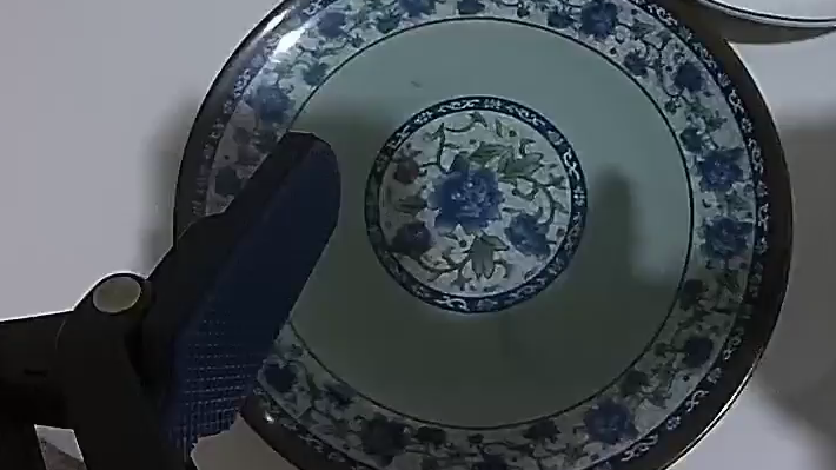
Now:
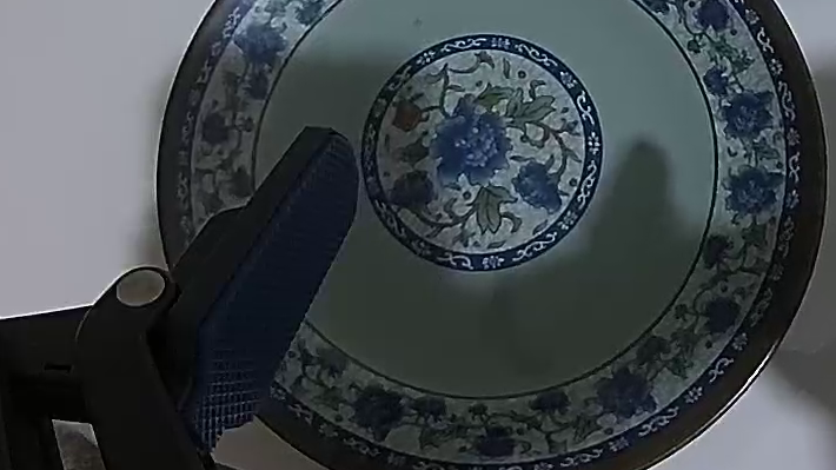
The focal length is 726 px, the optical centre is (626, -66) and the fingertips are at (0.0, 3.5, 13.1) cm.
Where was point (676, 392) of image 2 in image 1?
[656, 421]
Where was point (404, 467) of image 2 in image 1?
out of view
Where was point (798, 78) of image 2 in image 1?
[767, 135]
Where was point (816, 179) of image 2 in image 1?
[784, 227]
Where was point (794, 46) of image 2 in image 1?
[763, 106]
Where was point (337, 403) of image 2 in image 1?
[345, 433]
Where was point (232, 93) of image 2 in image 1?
[243, 148]
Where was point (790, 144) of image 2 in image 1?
[760, 195]
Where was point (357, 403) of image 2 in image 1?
[363, 433]
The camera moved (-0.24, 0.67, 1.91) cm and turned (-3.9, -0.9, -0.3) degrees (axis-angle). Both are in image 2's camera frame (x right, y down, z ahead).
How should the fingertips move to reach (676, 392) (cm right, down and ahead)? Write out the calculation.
Same point in image 1: (656, 421)
Lens distortion: too large to triangulate
Depth ≈ 15.7 cm
Right of the camera ≈ 1.3 cm
Down from the camera ≈ 11.6 cm
Offset = (right, down, depth) − fingertips = (1.3, 11.6, 15.7) − (0.0, 3.5, 13.1) = (1.3, 8.1, 2.6) cm
If I closed now, would that point be between the fingertips? no
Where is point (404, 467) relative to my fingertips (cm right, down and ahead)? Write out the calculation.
Same point in image 1: out of view, so can't triangulate
Depth ≈ 14.1 cm
Right of the camera ≈ -5.6 cm
Down from the camera ≈ 13.5 cm
Offset = (right, down, depth) − fingertips = (-5.6, 13.5, 14.1) − (0.0, 3.5, 13.1) = (-5.6, 10.0, 1.0) cm
If I closed now, would that point be between the fingertips? no
